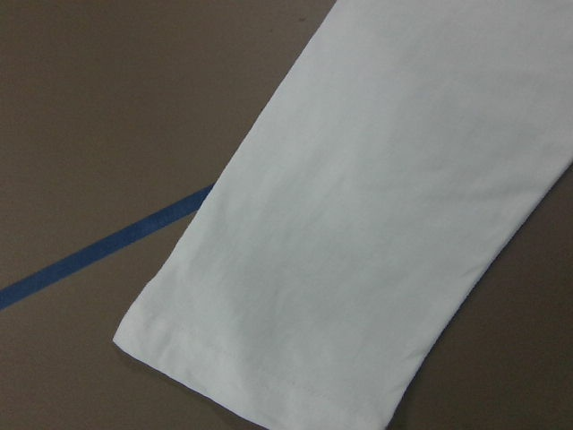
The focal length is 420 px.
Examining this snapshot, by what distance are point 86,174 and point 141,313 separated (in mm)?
87

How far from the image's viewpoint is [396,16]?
0.861 feet

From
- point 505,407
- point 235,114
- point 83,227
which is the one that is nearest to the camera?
point 505,407

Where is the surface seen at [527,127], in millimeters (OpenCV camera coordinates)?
(135, -51, 234)

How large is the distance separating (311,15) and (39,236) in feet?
0.678

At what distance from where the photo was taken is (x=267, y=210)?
8.76 inches

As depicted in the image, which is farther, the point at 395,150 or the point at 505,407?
the point at 395,150

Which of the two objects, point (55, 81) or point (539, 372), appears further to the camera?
point (55, 81)

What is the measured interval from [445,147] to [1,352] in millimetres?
253

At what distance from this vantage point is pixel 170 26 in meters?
0.266

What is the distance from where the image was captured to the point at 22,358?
0.660 ft

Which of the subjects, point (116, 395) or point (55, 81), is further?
point (55, 81)

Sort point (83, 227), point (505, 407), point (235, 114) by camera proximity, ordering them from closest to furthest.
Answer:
point (505, 407), point (83, 227), point (235, 114)

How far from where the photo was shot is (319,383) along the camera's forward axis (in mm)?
193

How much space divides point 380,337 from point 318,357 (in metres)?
0.031

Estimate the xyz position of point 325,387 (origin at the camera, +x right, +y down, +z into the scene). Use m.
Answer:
(0.018, 0.079, 0.193)

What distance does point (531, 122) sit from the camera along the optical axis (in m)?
0.235

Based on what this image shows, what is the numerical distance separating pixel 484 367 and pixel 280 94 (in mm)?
180

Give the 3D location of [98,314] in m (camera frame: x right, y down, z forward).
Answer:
(-0.094, 0.049, 0.207)

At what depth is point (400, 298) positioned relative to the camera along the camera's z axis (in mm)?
205

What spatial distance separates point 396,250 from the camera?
213mm

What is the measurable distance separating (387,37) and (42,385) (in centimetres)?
26.8

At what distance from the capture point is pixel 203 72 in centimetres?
25.3
